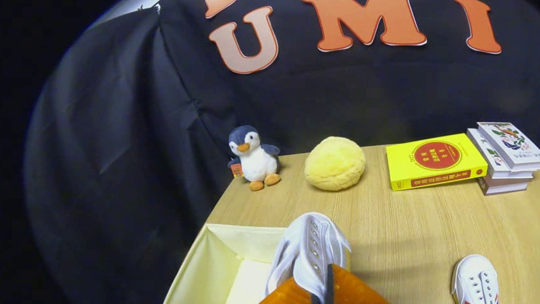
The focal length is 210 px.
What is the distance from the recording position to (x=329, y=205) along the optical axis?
0.492m

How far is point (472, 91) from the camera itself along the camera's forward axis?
0.413 m

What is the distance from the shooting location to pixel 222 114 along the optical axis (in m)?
0.973

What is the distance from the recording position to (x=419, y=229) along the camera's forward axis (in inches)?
12.31

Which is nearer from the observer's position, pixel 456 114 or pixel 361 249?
pixel 361 249

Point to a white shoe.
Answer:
(309, 249)

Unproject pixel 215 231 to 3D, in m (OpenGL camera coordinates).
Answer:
(-0.105, -0.155, -0.342)

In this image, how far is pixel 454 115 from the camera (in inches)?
19.56

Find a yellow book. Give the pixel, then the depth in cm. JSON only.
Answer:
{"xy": [435, 161], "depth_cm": 39.9}

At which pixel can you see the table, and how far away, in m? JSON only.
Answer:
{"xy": [417, 231], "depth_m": 0.313}

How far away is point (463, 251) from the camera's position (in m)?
0.214

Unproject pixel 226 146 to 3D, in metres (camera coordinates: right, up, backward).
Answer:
(-0.226, 0.038, -1.047)

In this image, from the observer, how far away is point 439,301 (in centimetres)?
16.3

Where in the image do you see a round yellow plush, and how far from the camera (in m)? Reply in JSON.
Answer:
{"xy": [334, 164], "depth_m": 0.480}

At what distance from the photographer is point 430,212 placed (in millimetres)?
330

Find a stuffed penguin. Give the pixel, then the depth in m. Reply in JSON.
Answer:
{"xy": [254, 158], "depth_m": 0.645}

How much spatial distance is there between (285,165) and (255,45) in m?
0.536

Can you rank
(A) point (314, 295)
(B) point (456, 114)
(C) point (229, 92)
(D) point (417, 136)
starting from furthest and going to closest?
(C) point (229, 92)
(D) point (417, 136)
(B) point (456, 114)
(A) point (314, 295)

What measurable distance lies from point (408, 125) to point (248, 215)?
2.109 feet

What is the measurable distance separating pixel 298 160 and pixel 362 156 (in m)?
0.270

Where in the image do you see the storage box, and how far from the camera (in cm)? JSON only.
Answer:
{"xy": [208, 275], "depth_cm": 31.8}

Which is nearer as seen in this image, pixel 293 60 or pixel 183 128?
pixel 293 60

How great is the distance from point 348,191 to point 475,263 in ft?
1.233
